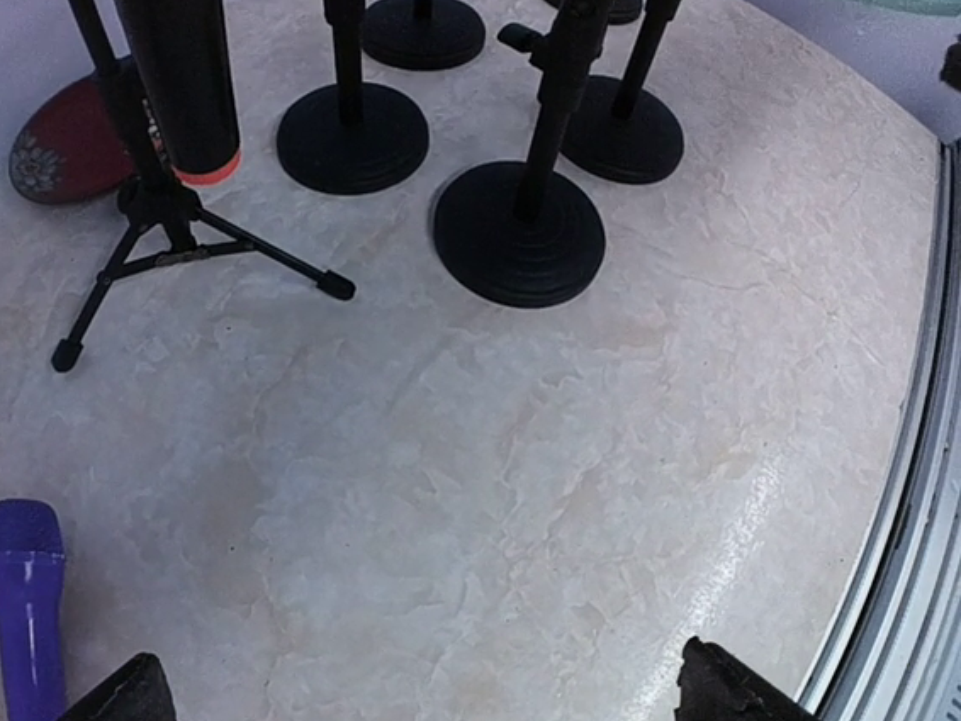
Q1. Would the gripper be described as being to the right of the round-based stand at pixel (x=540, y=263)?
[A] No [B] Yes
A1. A

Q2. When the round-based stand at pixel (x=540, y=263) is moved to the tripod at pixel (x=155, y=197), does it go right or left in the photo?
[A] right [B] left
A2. B

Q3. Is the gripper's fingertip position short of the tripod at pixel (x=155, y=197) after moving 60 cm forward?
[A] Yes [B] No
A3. B

